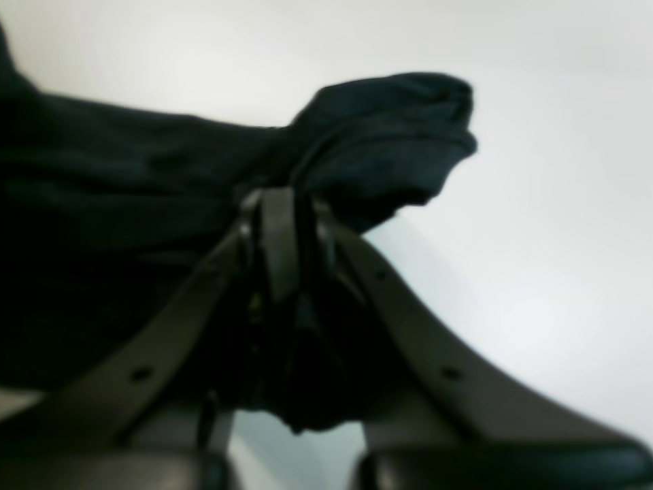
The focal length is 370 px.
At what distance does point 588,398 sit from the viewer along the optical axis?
0.22 m

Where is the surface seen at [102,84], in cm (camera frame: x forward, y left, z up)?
(19.6, 12.4, 8.9)

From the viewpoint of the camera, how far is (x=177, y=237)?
0.16 m

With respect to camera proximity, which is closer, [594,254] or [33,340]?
[33,340]

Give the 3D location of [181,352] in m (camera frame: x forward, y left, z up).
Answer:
(0.060, 0.024, -0.018)

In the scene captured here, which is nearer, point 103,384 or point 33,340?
point 103,384

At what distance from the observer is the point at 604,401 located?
218 mm

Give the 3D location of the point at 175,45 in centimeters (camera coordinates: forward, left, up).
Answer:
(20.6, 8.6, 11.4)

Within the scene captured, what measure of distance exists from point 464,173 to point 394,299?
0.17 m

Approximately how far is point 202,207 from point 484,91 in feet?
0.60

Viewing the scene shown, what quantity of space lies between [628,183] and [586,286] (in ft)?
0.23

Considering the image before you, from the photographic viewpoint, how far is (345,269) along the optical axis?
3.53 inches

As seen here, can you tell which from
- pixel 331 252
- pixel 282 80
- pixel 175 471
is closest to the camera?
pixel 175 471

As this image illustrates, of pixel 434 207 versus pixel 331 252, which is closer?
pixel 331 252

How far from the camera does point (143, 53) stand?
0.20m

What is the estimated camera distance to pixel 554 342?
0.22 m

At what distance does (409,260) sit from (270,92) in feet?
0.41

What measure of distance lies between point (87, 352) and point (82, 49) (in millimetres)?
165

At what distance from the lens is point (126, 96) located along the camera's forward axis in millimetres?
197

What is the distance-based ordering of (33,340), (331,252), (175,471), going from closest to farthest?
(175,471) < (331,252) < (33,340)

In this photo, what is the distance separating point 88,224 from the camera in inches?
6.20

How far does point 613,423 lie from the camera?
8.53 inches

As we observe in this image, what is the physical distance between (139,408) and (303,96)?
0.20 metres
